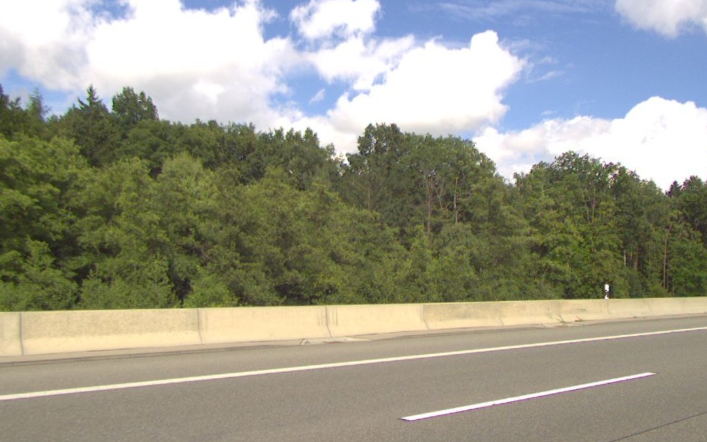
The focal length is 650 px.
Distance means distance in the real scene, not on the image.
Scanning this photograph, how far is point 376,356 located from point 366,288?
115 feet

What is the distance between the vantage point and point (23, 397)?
7602 mm

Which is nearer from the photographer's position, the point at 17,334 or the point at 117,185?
the point at 17,334

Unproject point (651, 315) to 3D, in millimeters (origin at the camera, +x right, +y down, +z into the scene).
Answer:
(11967, 3668, 26209)

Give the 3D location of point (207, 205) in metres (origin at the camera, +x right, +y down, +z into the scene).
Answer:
(-11.08, -1.11, 49.50)

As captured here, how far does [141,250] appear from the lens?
37.1m

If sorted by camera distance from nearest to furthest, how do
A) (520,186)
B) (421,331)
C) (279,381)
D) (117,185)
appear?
(279,381)
(421,331)
(117,185)
(520,186)

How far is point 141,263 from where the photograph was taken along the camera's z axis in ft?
121

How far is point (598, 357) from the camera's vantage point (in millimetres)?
12429

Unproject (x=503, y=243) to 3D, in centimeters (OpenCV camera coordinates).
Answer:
(1458, 213, 6354)

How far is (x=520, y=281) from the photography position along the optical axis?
6418cm

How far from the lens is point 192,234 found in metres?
45.3

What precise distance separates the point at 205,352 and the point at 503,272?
54116 millimetres

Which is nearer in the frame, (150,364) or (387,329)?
(150,364)

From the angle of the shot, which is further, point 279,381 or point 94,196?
point 94,196

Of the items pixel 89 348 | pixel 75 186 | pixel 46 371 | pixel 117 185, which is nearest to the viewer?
pixel 46 371

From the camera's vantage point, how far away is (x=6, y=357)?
1067 centimetres

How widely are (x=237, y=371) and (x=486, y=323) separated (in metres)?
11.4

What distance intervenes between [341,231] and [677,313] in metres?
32.0

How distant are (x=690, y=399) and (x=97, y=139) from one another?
214 feet

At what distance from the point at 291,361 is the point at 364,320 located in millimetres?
5544

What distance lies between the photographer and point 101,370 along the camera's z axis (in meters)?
9.91

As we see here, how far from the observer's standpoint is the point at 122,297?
1310 inches
